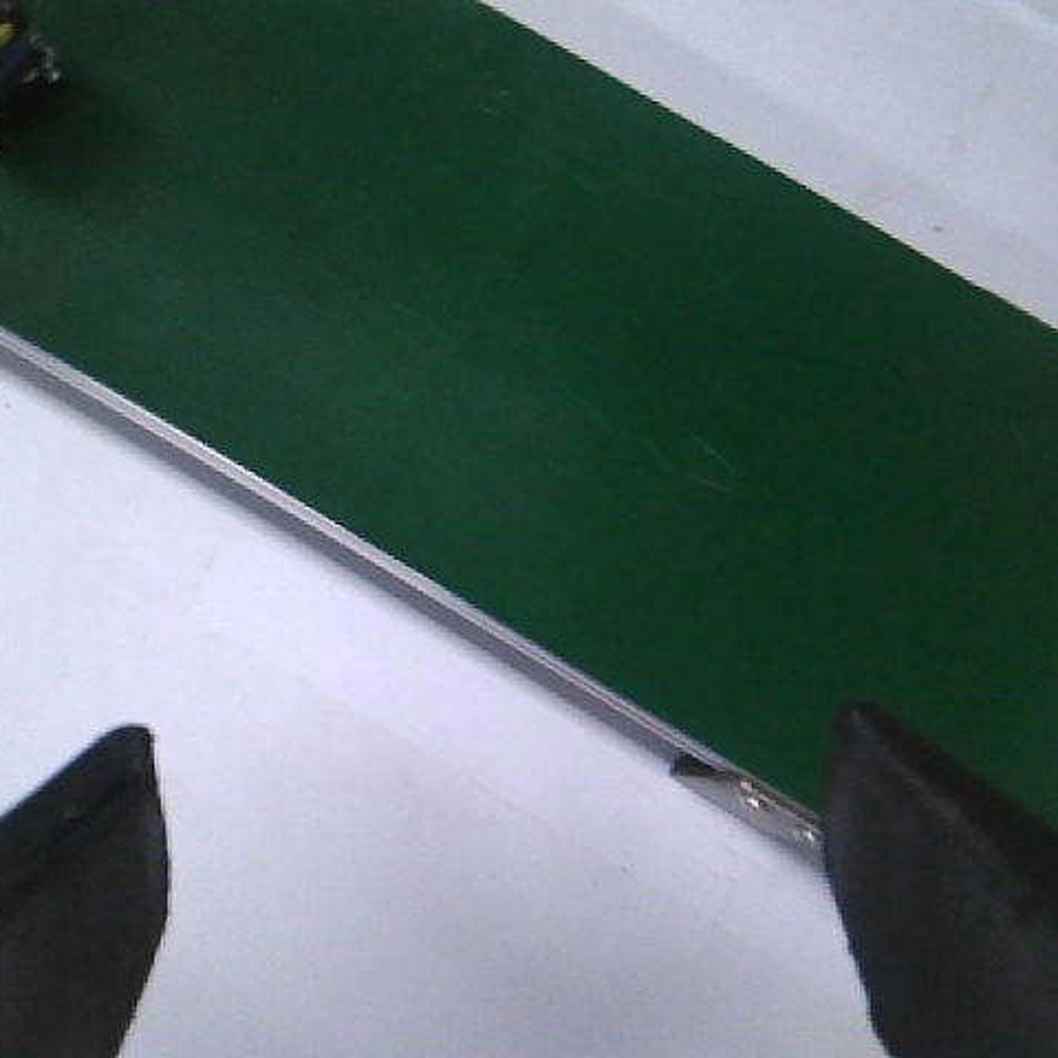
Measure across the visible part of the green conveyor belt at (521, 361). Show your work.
Physical size: about 14.4 cm
Edge pixels: (407, 562), (664, 112)
Size in the image = sqrt((664 - 407)^2 + (562 - 112)^2) = 518 px
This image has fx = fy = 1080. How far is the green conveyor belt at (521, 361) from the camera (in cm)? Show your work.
Distance from the camera = focal length * physical size / size in the image = 1080 * 14.4 / 518 = 30.0 cm
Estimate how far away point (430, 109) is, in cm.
29.5
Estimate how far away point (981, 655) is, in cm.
27.9
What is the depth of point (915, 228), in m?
0.379
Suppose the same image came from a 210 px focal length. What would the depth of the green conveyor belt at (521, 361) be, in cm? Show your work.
Distance from the camera = focal length * physical size / size in the image = 210 * 14.4 / 518 = 5.8 cm
